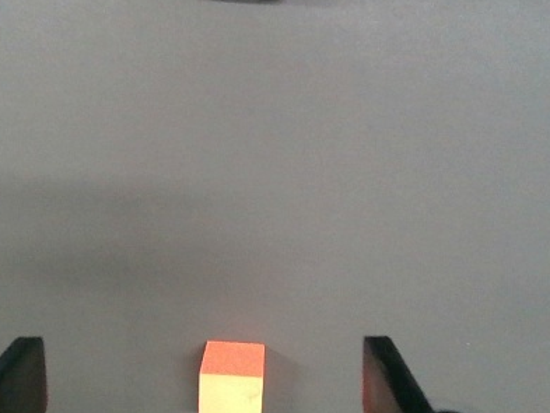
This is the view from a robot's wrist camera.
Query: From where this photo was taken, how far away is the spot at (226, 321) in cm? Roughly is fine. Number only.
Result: 57
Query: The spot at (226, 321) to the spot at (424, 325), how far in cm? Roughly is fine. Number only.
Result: 20
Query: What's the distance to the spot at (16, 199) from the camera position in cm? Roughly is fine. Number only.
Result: 54
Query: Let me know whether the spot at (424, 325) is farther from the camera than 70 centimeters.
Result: no
